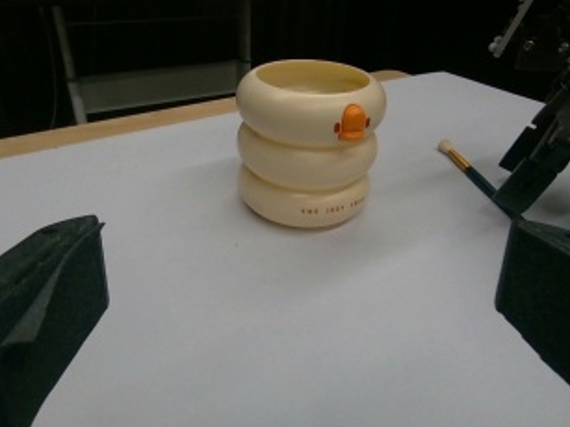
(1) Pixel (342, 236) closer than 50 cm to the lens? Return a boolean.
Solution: true
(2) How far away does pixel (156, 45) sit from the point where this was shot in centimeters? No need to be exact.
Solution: 166 cm
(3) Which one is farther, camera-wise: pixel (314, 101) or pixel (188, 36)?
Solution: pixel (188, 36)
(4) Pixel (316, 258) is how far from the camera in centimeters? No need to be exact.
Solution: 27 cm
